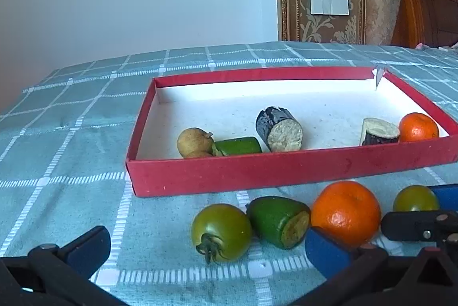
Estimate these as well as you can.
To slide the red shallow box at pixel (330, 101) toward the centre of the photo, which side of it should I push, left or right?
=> right
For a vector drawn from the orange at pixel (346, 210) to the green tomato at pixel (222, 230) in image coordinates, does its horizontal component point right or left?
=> left
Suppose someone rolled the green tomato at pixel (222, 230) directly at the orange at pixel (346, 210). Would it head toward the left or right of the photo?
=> right
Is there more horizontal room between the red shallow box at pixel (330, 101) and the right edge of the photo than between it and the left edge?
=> no
